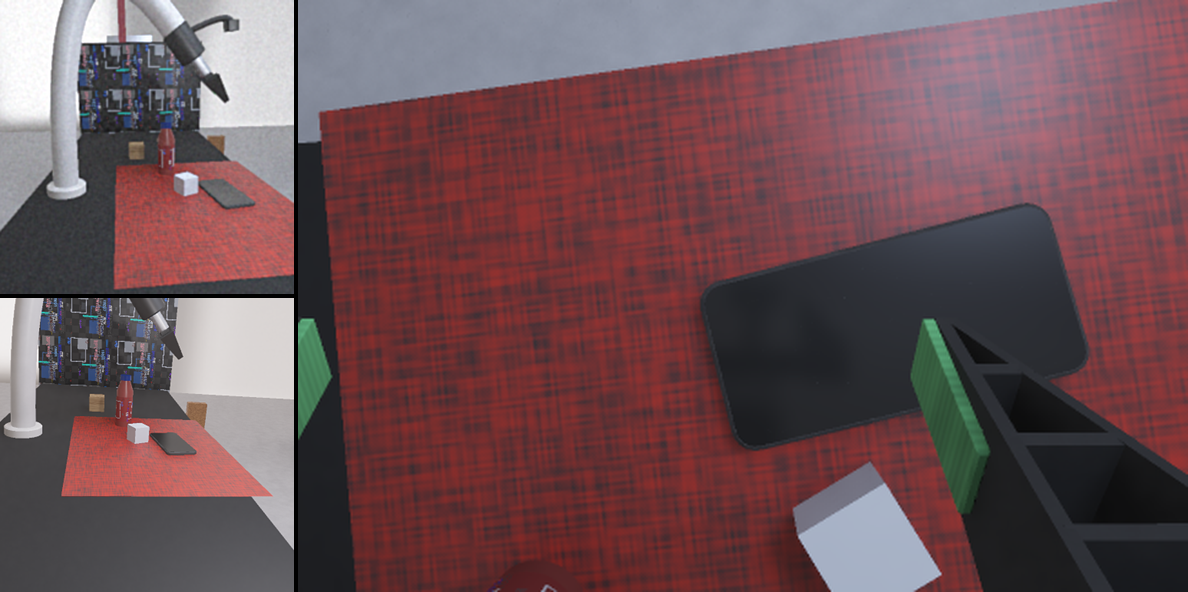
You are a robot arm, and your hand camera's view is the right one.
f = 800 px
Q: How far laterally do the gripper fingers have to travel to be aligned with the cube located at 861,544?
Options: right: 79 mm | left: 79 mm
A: right: 79 mm
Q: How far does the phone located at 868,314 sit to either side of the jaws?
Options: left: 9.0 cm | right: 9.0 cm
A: right: 9.0 cm
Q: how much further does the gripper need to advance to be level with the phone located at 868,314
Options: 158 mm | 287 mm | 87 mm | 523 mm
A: 158 mm
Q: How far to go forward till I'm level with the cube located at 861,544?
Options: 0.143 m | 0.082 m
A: 0.082 m
